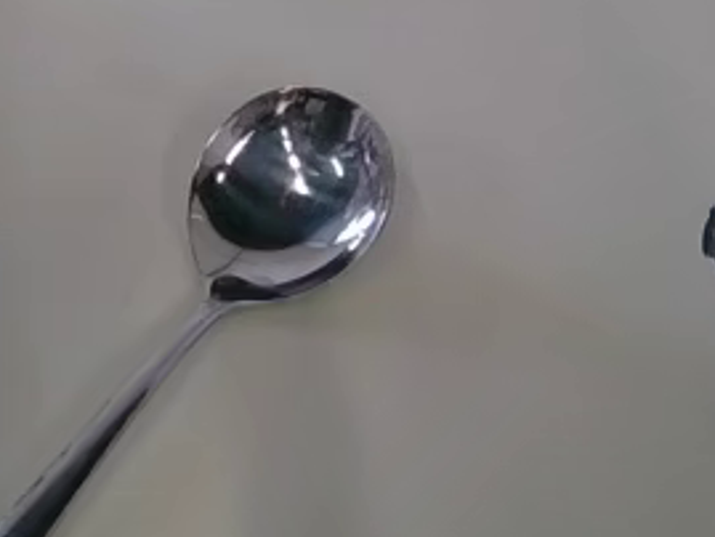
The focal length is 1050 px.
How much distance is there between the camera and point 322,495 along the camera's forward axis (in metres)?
0.189

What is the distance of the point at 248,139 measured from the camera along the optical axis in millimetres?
232

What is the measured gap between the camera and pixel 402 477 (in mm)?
192

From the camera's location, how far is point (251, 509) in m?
0.186

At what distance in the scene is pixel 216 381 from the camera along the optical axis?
0.653 ft

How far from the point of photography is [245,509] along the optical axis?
0.609ft

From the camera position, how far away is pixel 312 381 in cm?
20.2

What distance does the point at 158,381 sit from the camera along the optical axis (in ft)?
0.646
